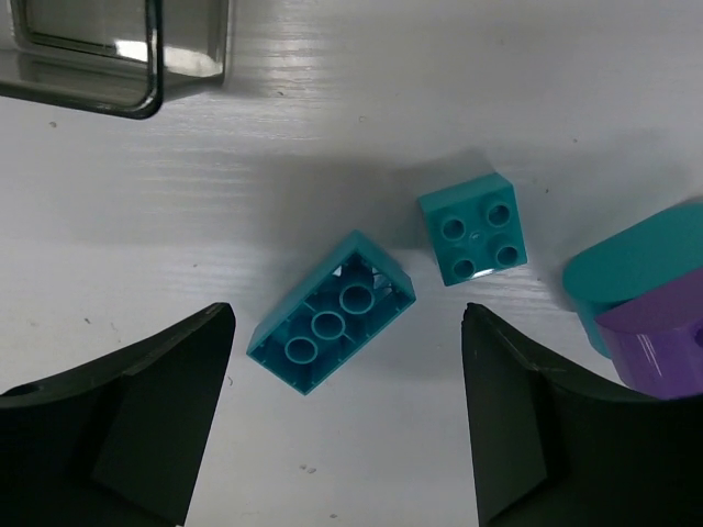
**Question:** If the photo were cut along a vertical line running between the oblong teal brick at (327,329) and the square teal brick at (472,228), which piece would hold the square teal brick at (472,228), the left or right one?
**Answer:** right

**Question:** If the square teal brick at (472,228) drifted to the left in the image, would it gain clearance from the oblong teal brick at (327,329)?
**Answer:** no

**Question:** A scan reads the image's pixels row by row starting from the bottom. Which does it reach first, the oblong teal brick at (327,329) or the square teal brick at (472,228)?
**Answer:** the oblong teal brick

